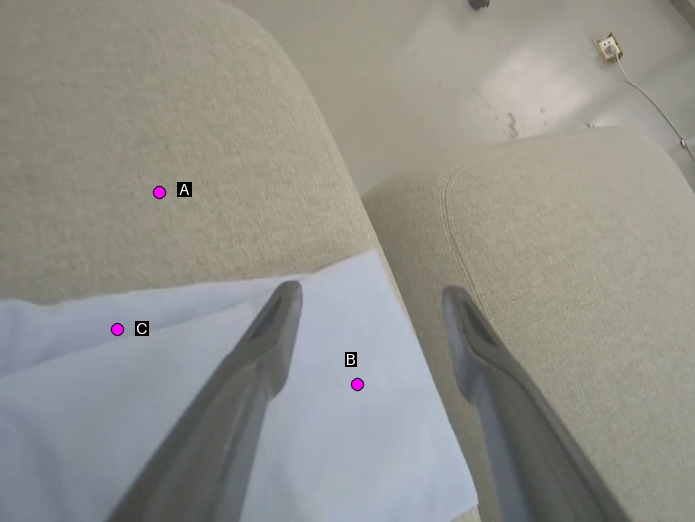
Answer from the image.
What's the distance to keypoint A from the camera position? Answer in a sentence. The camera's distance to keypoint A comes out to 19.9cm.
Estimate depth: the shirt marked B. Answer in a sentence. Looking through the camera, the shirt marked B is about 22.0cm away.
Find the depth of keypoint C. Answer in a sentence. The distance between the lens and keypoint C is 16.7cm.
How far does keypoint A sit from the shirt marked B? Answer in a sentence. The real-world distance between the shirt marked B and keypoint A is approximately 15.9cm.
